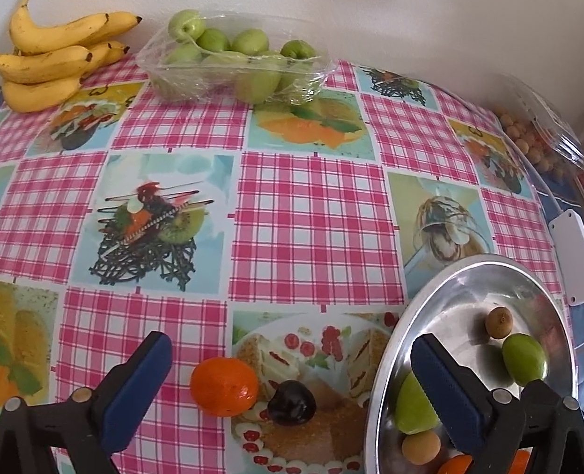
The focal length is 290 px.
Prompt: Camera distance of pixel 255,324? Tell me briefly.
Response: Approximately 17.3 cm.

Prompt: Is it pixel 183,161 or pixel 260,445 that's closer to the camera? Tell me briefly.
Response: Closer: pixel 260,445

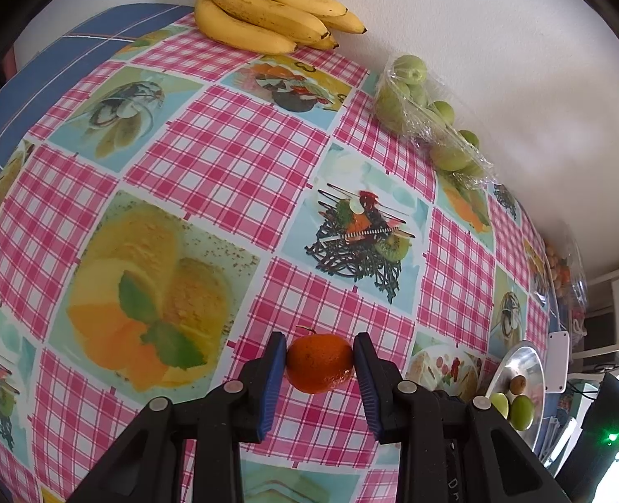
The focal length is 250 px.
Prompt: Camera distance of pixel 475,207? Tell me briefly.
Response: Approximately 28.2 cm.

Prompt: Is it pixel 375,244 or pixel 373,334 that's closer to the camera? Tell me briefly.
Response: Closer: pixel 373,334

